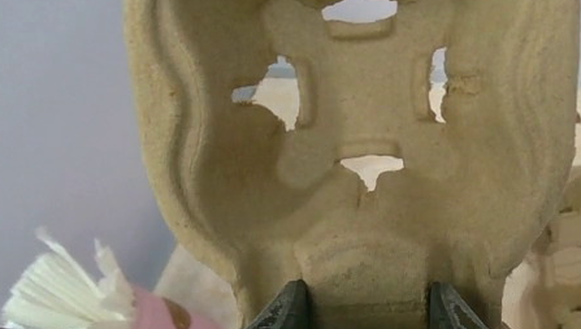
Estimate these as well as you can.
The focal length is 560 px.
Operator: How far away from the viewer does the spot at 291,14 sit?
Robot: The depth is 16.3 centimetres.
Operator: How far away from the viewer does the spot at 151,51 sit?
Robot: The depth is 14.0 centimetres.
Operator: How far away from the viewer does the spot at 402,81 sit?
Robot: The depth is 16.6 centimetres.
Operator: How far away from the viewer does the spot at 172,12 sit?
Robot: The depth is 14.0 centimetres.
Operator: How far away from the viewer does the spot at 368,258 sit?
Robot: The depth is 13.7 centimetres.
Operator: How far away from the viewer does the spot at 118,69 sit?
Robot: The depth is 89.2 centimetres.
